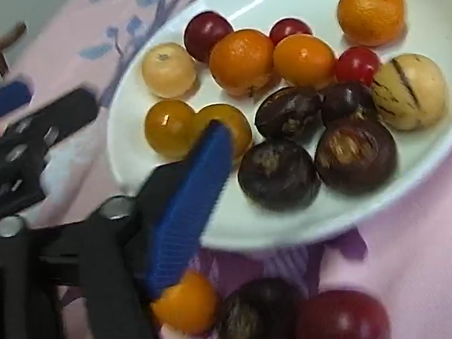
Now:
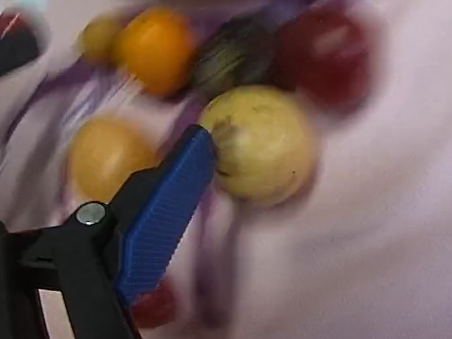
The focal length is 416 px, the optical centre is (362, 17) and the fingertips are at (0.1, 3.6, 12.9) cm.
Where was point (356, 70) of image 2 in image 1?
out of view
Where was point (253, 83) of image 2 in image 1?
out of view
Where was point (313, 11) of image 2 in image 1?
[324, 295]
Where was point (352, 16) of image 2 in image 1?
[363, 286]
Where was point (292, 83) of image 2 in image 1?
out of view
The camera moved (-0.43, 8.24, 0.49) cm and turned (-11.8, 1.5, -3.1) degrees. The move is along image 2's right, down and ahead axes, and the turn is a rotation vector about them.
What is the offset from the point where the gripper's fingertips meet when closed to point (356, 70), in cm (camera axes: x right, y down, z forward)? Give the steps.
In image 1: out of view, so can't triangulate
Estimated depth ≈ 13.9 cm
Right of the camera = (x - centre x) * depth / focal length = (356 - 362) * 13.9 / 416 = -0.2 cm
Down from the camera = (y - centre y) * depth / focal length = (70 - 17) * 13.9 / 416 = 1.8 cm
From the fingertips = (right, down, depth) - fingertips = (-0.2, 1.8, 13.9) - (0.1, 3.6, 12.9) = (-0.3, -1.8, 1.0) cm
Is that point where the fingertips would close? maybe
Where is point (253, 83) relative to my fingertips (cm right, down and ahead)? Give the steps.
In image 1: out of view, so can't triangulate
Estimated depth ≈ 15.0 cm
Right of the camera ≈ -4.1 cm
Down from the camera ≈ 2.5 cm
From the fingertips = (right, down, depth) - fingertips = (-4.1, 2.5, 15.0) - (0.1, 3.6, 12.9) = (-4.2, -1.1, 2.1) cm
Is that point where the fingertips would close? no
